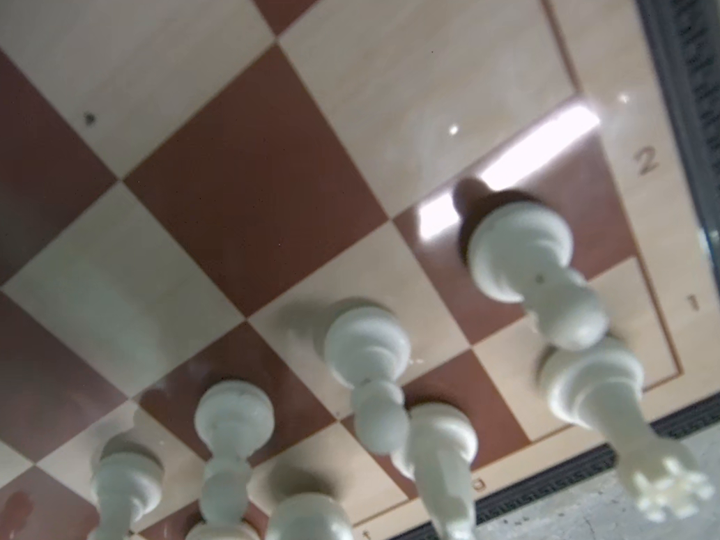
Let me know the depth of the board @ (x=48, y=109). I need it in metres. Answer: 0.065m.
Report the depth value at the spot at pixel (x=410, y=59). I need it in metres. Answer: 0.069m.
If I'm looking through this camera, how far away is the spot at pixel (x=47, y=281), in metres? Answer: 0.076m.
Range to the spot at pixel (x=14, y=171), in metres? Answer: 0.068m.
What depth does the camera see the spot at pixel (x=327, y=118) at, in metres? Answer: 0.071m.
What's the camera depth reading for the spot at pixel (x=347, y=320), in metres? Answer: 0.084m.
depth of the spot at pixel (x=652, y=177)
I need it in metres. Answer: 0.082m.
what is distance of the spot at pixel (x=635, y=3) to the camera
I need it in metres. Answer: 0.070m.
